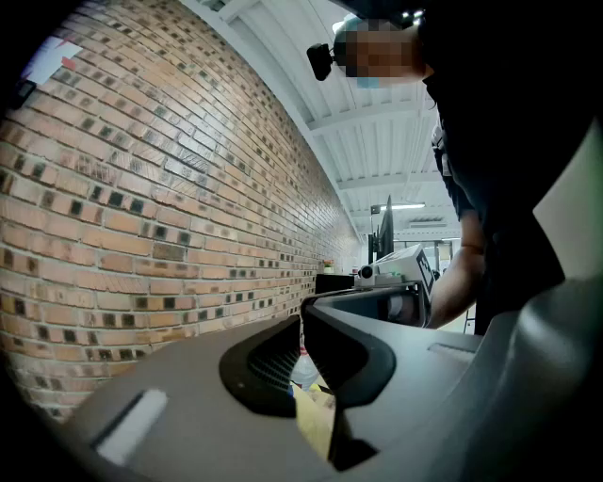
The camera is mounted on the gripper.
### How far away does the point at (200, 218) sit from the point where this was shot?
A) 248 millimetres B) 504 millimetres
B)

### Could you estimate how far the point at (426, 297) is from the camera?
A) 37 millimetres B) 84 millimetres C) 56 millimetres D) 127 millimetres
D)

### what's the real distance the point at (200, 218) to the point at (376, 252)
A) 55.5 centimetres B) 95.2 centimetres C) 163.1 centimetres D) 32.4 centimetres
C)

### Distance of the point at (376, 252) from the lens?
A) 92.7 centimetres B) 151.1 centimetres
B)

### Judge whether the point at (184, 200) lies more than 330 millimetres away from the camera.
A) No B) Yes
B)

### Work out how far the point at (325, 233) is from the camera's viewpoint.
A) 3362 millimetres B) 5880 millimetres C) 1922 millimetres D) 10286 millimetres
C)

